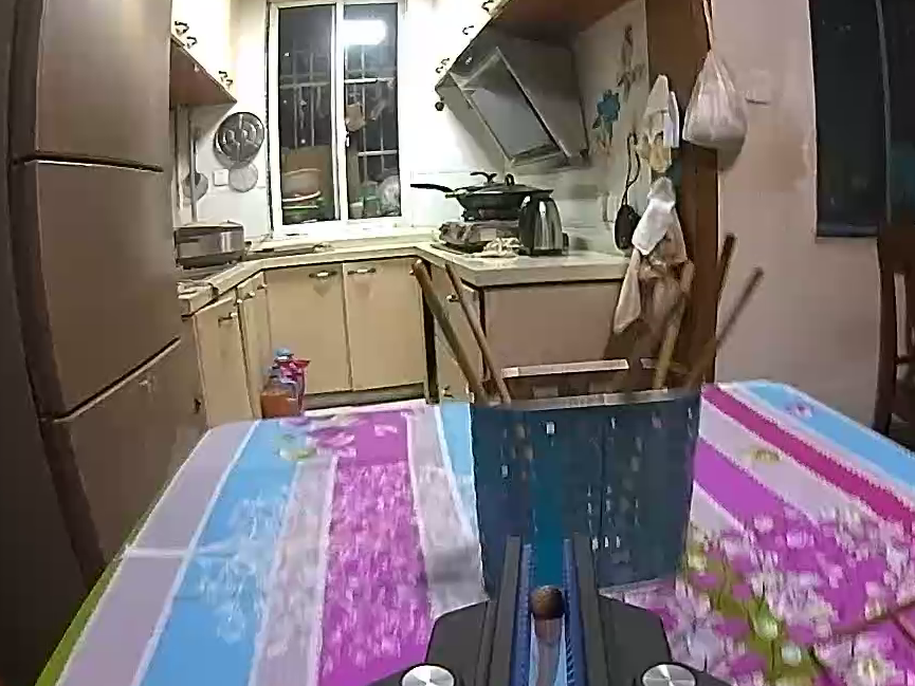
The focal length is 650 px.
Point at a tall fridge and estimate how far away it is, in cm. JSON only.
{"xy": [6, 405], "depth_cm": 67.6}
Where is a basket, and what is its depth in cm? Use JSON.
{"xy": [600, 467], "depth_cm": 39.8}
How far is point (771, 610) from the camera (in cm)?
39.6
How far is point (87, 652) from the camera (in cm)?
33.0
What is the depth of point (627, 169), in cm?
204.7
